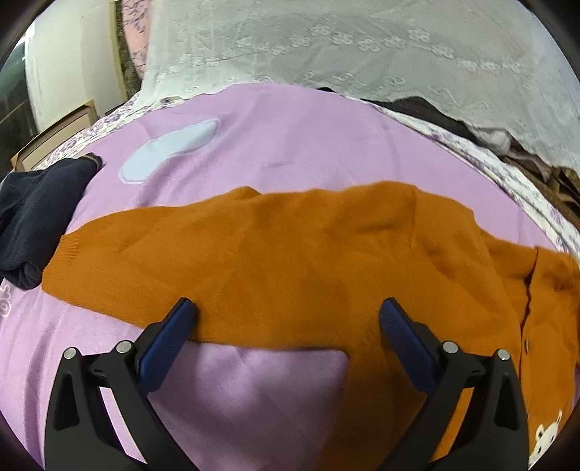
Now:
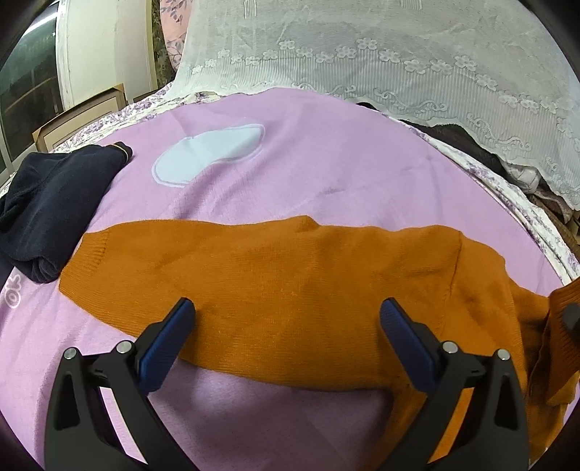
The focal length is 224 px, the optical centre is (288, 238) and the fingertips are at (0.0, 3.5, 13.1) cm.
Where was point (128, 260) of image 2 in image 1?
[96, 250]
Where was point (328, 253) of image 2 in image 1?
[267, 215]
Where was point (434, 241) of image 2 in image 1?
[383, 195]
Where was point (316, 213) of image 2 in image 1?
[259, 184]
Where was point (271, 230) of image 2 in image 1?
[213, 203]
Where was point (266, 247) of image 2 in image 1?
[207, 218]
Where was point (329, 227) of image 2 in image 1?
[270, 194]
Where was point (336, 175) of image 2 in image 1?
[284, 151]
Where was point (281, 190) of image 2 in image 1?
[231, 171]
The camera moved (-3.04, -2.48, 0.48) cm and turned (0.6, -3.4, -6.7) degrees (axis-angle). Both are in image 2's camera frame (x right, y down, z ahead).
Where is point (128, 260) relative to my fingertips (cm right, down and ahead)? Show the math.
Same point in image 1: (96, 250)
Lens distortion: too large to triangulate
Estimated depth ≈ 14.5 cm
Right of the camera ≈ -12.8 cm
Down from the camera ≈ 1.8 cm
From the fingertips = (right, down, depth) − fingertips = (-12.8, 1.8, 14.5) − (0.0, 3.5, 13.1) = (-12.8, -1.7, 1.4) cm
Between the fingers? no
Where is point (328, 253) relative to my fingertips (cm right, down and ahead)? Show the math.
Same point in image 1: (267, 215)
Lens distortion: small
Corrected for the turn = (267, 215) rotated by (-0.6, 3.4, 6.7) degrees = (283, 216)
Disparity in x = 283 − 328 = -45 px
Pixels from centre = 283 − 288 = -5 px
Depth = (focal length × move right − pixels from centre × move ahead) ÷ disparity = (224 × (-3.04) − (-5) × 0.48) ÷ (-45) = (-680.96 − (-2.4)) ÷ (-45) = -678.56 ÷ (-45) = 15.1 cm
Right of the camera = (x − centre x) × depth ÷ focal length = (328 − 288) × 15.1 ÷ 224 = 2.7 cm
Down from the camera = (y − centre y) × depth ÷ focal length = (253 − 238) × 15.1 ÷ 224 = 1.0 cm
From the fingertips = (right, down, depth) − fingertips = (2.7, 1.0, 15.1) − (0.0, 3.5, 13.1) = (2.7, -2.5, 2.0) cm
Between the fingers? no
